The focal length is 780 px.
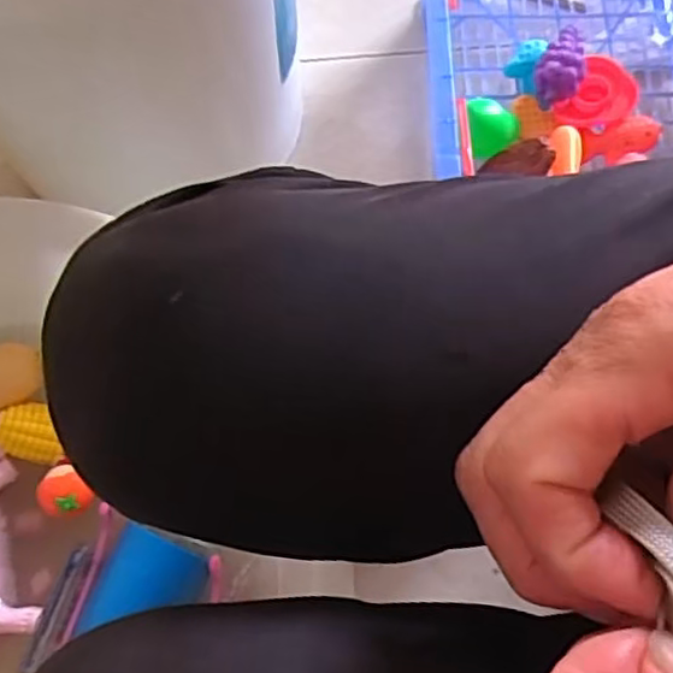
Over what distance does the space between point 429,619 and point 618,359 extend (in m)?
0.109

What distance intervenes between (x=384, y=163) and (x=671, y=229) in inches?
19.20

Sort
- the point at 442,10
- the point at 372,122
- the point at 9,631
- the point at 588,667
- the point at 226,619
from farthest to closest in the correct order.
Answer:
the point at 372,122 > the point at 442,10 > the point at 9,631 > the point at 226,619 > the point at 588,667

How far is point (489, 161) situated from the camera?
24.66 inches

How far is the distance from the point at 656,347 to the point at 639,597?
52 mm

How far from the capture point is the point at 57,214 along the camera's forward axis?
1.690 ft

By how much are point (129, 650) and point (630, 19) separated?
699 millimetres

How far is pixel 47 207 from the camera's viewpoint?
1.684ft

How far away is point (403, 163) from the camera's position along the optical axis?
2.295 feet

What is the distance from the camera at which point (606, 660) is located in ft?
0.498

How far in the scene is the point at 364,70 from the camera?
2.361 feet

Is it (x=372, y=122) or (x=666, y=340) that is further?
(x=372, y=122)

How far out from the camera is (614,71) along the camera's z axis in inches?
25.38

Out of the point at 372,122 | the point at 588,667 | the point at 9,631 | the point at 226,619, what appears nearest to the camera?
the point at 588,667

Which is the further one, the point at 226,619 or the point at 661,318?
the point at 226,619

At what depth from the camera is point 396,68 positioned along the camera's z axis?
2.360ft

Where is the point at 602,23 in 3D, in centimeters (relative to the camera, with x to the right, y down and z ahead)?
(23.9, -28.1, 69.5)

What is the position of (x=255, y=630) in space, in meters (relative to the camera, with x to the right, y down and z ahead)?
(-0.021, 0.077, 0.205)

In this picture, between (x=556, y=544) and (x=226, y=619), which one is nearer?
(x=556, y=544)

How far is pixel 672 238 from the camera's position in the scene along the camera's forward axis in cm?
22.8

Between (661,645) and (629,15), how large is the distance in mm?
693

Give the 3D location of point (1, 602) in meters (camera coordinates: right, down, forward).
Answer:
(-0.215, 0.171, 0.514)

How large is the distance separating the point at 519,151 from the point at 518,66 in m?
0.096
